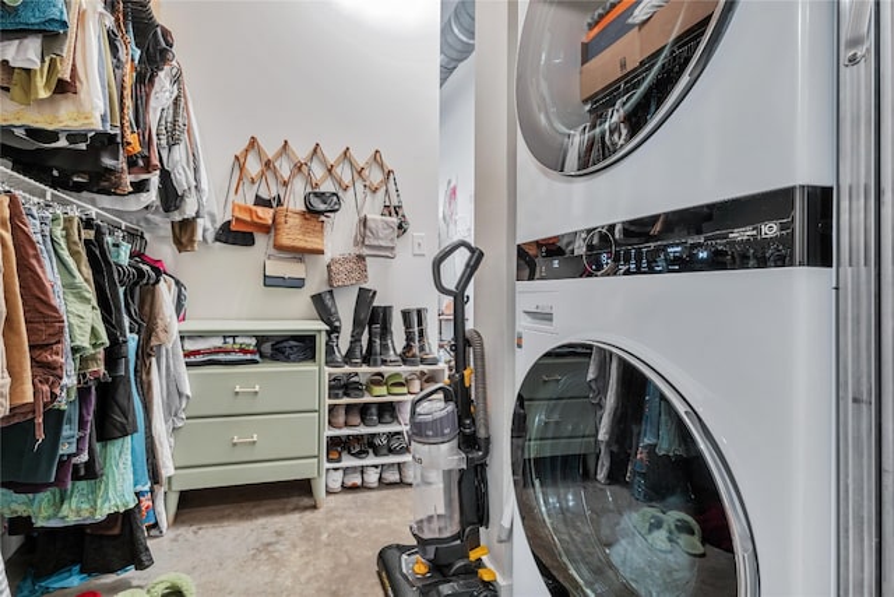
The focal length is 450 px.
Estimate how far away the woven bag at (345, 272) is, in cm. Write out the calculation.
Endpoints: (326, 270), (367, 270)
Actual span ≈ 23.4 cm
Span in the image = 367 - 326 = 41 px
Distance from the camera = focal length · actual span / span in the image = 450 · 23.4 / 41 = 256.8 cm
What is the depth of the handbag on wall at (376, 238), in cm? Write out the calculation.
Endpoints: (376, 214), (376, 257)
Actual span ≈ 24.7 cm
Span in the image = 257 - 214 = 43 px
Distance from the camera = focal length · actual span / span in the image = 450 · 24.7 / 43 = 258.5 cm
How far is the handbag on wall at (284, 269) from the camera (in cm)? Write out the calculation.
Endpoints: (263, 271), (306, 271)
Actual span ≈ 23.7 cm
Span in the image = 306 - 263 = 43 px
Distance from the camera = focal length · actual span / span in the image = 450 · 23.7 / 43 = 248.0 cm
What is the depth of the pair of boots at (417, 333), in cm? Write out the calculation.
Endpoints: (419, 307), (419, 364)
Actual span ≈ 31.7 cm
Span in the image = 364 - 307 = 57 px
Distance from the camera = focal length · actual span / span in the image = 450 · 31.7 / 57 = 250.3 cm
